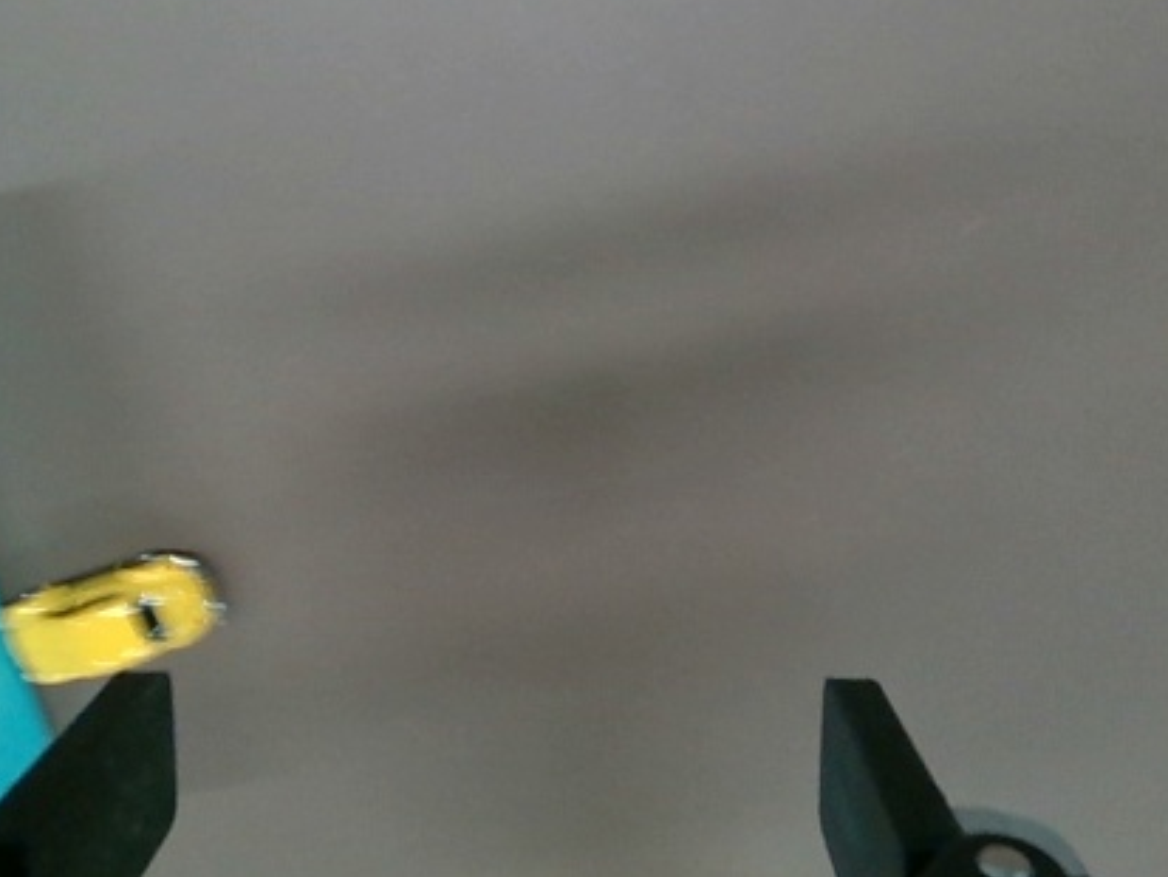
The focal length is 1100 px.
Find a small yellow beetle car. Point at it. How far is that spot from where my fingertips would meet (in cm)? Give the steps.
Where the fingertips would meet: pixel (502, 698), depth ≈ 16.4 cm
Small yellow beetle car: pixel (100, 623), depth ≈ 55.4 cm
Forward = object depth − fingertip depth = 55.4 − 16.4 = 39.0 cm
Right of the fingertips ≈ -22.9 cm
Down from the fingertips ≈ 11.1 cm
Distance = √(forward² + right² + down²) = √(39.0² + (-22.9)² + 11.1²) = 46.6 cm
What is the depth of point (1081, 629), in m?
0.554
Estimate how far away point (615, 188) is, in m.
0.502
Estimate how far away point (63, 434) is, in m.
0.545
